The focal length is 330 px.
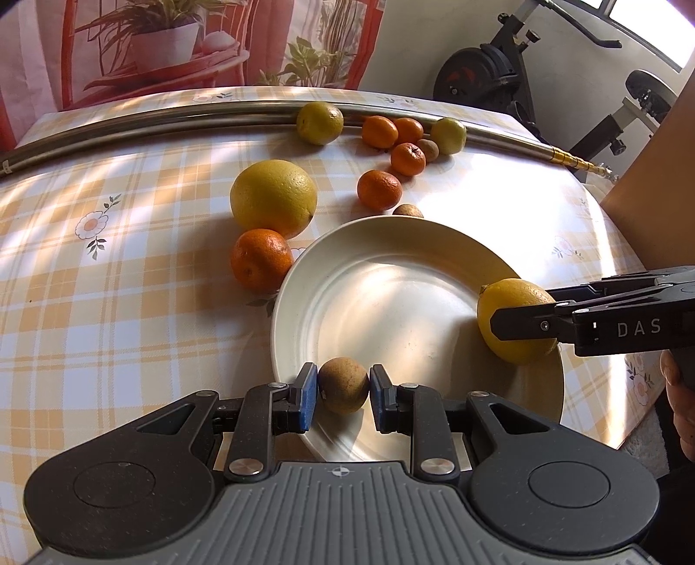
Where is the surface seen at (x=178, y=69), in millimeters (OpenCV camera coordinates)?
(-320, -443, 464)

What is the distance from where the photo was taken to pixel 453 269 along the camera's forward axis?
0.24m

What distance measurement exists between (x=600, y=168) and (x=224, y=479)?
84.0 cm

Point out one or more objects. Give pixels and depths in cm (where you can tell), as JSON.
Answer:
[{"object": "brown panel", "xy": [652, 196]}, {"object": "metal pole", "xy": [130, 120], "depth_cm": 24.8}, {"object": "big yellow citrus", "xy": [274, 198], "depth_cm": 19.1}, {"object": "small brown fruit", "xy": [407, 212], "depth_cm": 24.9}, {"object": "mandarin", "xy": [261, 260], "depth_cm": 18.0}, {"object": "cream plate", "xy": [391, 278], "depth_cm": 22.9}]

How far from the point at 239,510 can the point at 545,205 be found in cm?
46.3

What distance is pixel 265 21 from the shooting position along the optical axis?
1.730ft

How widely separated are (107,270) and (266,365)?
0.442ft

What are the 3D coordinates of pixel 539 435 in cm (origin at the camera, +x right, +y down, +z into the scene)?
(4.9, 3.5, 6.4)

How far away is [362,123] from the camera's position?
1.110 ft

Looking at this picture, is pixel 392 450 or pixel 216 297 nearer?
pixel 392 450

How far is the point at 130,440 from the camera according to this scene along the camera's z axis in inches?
2.40

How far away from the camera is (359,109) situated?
0.33 metres

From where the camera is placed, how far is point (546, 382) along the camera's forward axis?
0.629ft

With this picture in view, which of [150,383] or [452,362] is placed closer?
[150,383]

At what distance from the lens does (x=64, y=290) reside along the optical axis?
167 millimetres

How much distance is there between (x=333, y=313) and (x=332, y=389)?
70 millimetres

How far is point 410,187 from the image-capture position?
1.000 feet
